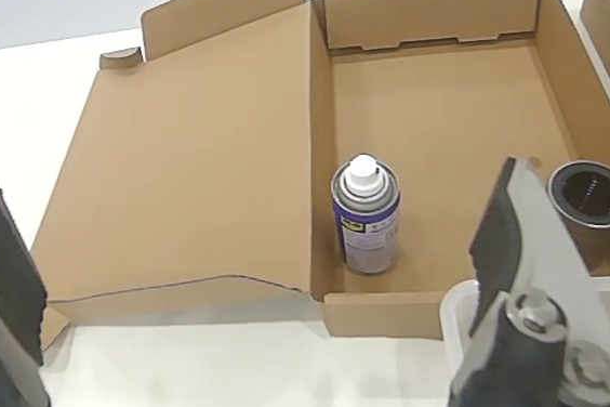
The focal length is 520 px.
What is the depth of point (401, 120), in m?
0.477
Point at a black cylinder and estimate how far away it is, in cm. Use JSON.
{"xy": [594, 197], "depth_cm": 33.0}
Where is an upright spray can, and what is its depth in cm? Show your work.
Pixel: (365, 226)
Opposite edges: (332, 214), (400, 214)
Apparent size = 400 - 332 = 68 px
Actual size ~ 4.4 cm
Distance = focal length * actual size / apparent size = 520 * 4.4 / 68 = 33.6 cm
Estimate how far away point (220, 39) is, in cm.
54.9
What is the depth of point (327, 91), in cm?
49.8
